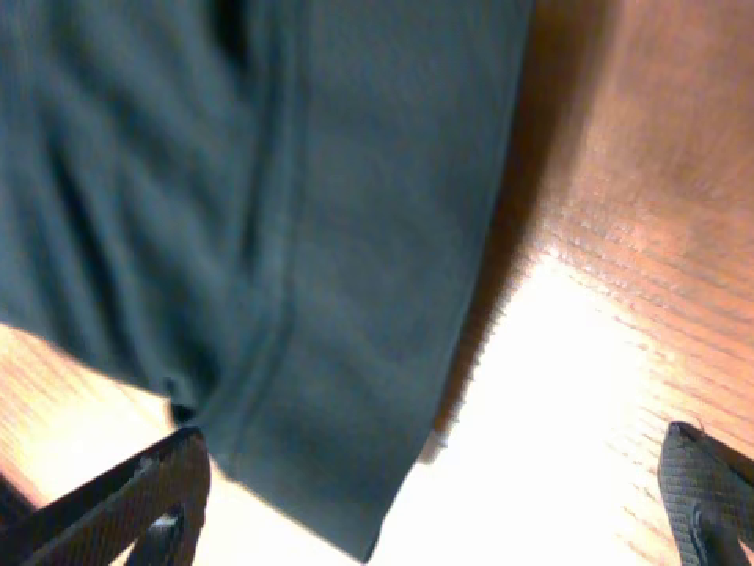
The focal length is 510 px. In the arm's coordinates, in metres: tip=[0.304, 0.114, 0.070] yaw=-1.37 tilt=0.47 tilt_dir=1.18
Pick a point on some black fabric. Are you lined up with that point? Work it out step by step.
Black fabric: at (244, 148)
Spot straight below the gripper: (528, 347)
Error right in the picture ~ -0.110 m
Error up in the picture ~ 0.067 m
Picture right, in the arm's axes = (cos(yaw), sin(yaw)) = (cos(-1.37), sin(-1.37)) = (0.199, -0.980)
Picture up, in the arm's axes = (-sin(yaw), cos(yaw)) = (0.980, 0.199)
Move = error right * picture right + error up * picture up = -0.110 * (0.199, -0.980) + 0.067 * (0.980, 0.199) = (0.044, 0.121) m
Target = tip + move = (0.304, 0.114) + (0.044, 0.121) = (0.348, 0.235) m
Distance to move = sqrt(0.044**2 + 0.121**2) = 0.129 m
Lined up (within 0.02 m)? 0.129 >= 0.02, so no
